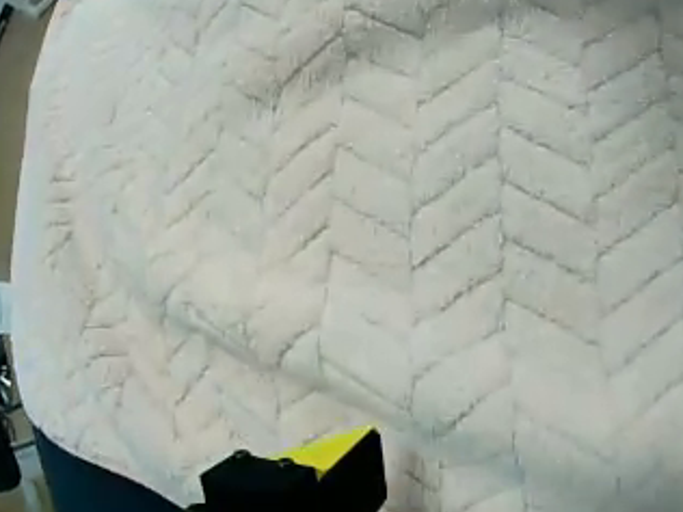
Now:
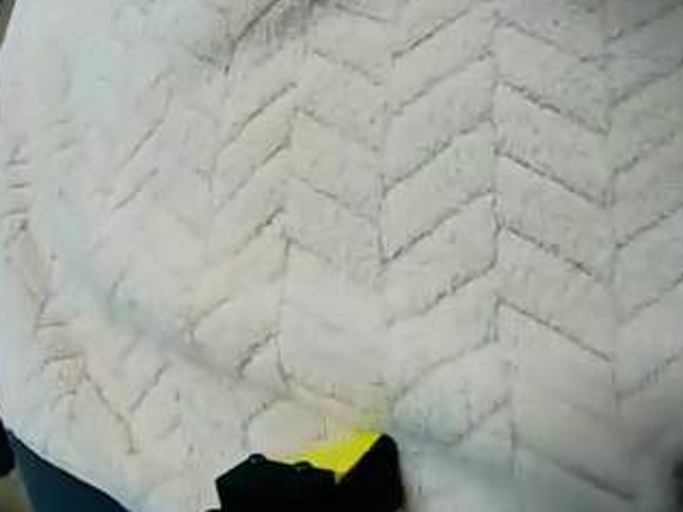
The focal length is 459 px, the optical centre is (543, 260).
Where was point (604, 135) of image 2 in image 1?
[587, 166]
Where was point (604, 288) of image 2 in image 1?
[589, 287]
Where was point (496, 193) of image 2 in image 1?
[501, 213]
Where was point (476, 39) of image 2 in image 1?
[484, 91]
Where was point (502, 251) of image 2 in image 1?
[507, 259]
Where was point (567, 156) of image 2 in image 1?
[557, 183]
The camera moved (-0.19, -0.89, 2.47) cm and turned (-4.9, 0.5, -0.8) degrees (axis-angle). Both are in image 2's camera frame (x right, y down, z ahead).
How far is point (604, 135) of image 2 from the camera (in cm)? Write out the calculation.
Same point in image 1: (587, 166)
Lens distortion: small
With the camera's turn undone = (587, 166) rotated by (4.9, -0.5, 0.8) degrees = (585, 125)
Disparity in x = 585 − 604 = -19 px
Pixels from centre = 585 − 543 = 42 px
Depth = (focal length × move right − pixels from centre × move ahead) ÷ disparity = (459 × (-0.19) − 42 × 2.47) ÷ (-19) = (-87.21 − 103.74) ÷ (-19) = -190.95 ÷ (-19) = 10.0 cm
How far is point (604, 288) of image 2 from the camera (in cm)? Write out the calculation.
Same point in image 1: (589, 287)
Lens distortion: small
With the camera's turn undone = (589, 287) rotated by (4.9, -0.5, 0.8) degrees = (585, 248)
Disparity in y = 248 − 288 = -40 px
Pixels from centre = 248 − 260 = -12 px
Depth = (focal length × move down − pixels from centre × move ahead) ÷ disparity = (459 × (-0.89) − (-12) × 2.47) ÷ (-40) = (-408.51 − (-29.64)) ÷ (-40) = -378.87 ÷ (-40) = 9.5 cm
